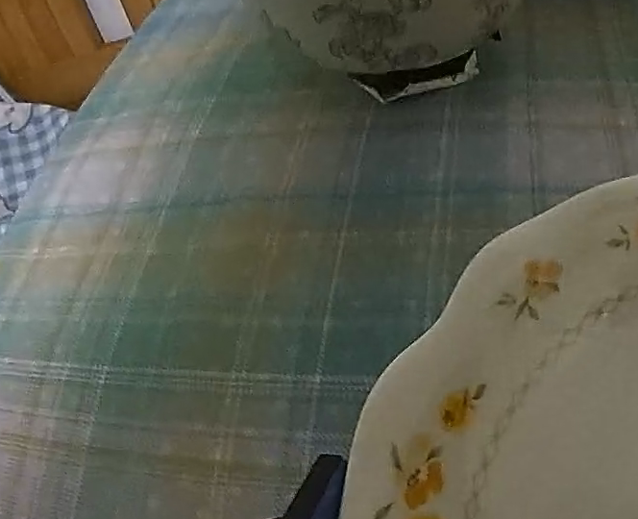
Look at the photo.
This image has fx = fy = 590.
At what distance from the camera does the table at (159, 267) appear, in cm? 20.3 cm
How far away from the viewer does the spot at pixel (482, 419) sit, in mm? 119 mm
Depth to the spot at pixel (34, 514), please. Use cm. 15.8 cm
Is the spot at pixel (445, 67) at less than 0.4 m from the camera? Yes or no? yes
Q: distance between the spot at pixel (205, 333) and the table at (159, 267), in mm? 36 mm
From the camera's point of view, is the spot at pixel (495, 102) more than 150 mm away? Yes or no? yes
